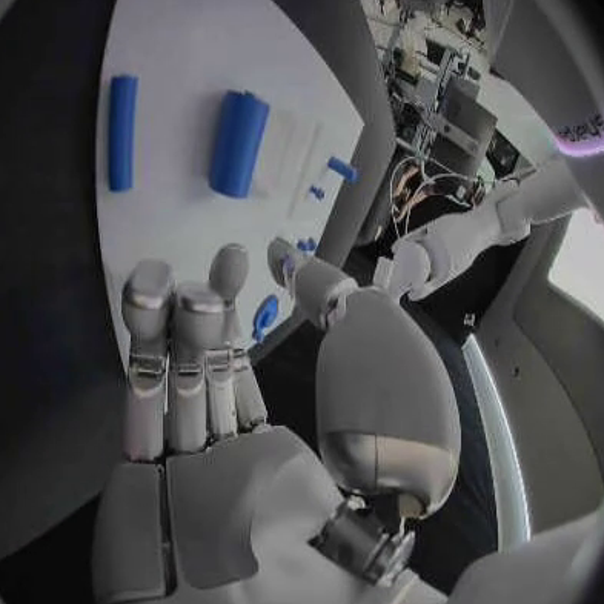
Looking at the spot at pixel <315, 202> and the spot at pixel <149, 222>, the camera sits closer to the spot at pixel <149, 222>.
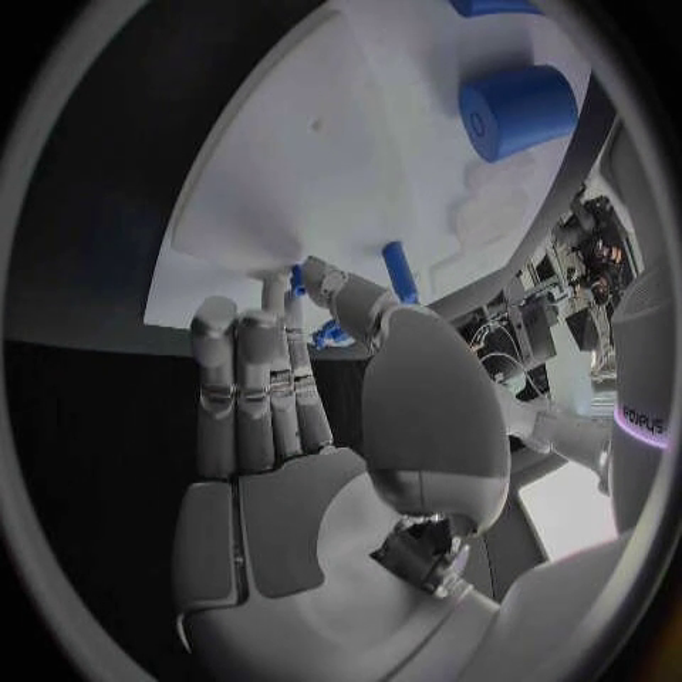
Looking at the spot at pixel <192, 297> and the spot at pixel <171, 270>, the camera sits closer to the spot at pixel <171, 270>.
